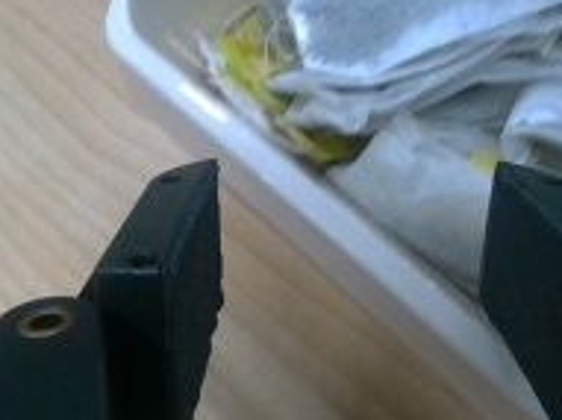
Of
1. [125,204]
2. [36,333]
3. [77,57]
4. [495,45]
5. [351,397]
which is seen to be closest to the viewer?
[36,333]

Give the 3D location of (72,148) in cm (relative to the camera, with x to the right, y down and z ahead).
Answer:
(-6.3, -1.9, 19.3)

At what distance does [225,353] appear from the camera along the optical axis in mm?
162

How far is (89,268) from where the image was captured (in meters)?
0.17

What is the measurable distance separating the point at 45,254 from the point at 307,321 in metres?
0.07

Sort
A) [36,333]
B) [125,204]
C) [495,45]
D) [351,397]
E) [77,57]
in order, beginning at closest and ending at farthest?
1. [36,333]
2. [495,45]
3. [351,397]
4. [125,204]
5. [77,57]

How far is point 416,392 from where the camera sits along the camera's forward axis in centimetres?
15.8

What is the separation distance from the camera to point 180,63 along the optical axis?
0.14 meters

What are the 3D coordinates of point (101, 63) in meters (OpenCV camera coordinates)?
(-0.060, -0.049, 0.212)

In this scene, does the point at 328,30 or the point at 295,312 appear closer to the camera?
the point at 328,30

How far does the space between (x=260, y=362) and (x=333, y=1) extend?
0.09 metres

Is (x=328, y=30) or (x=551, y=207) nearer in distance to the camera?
(x=551, y=207)

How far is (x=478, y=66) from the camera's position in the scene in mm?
127

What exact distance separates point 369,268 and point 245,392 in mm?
57

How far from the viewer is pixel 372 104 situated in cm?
13.0

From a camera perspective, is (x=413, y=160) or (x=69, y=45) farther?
(x=69, y=45)

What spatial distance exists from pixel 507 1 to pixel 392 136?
0.03m

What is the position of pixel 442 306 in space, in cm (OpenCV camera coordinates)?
(2.7, 1.6, 10.8)

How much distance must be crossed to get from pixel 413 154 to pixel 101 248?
0.09 meters

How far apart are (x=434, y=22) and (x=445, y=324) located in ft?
0.19

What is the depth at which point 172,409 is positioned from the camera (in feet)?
0.25

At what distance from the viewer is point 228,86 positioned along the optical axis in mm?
150

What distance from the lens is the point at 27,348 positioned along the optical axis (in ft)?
0.21
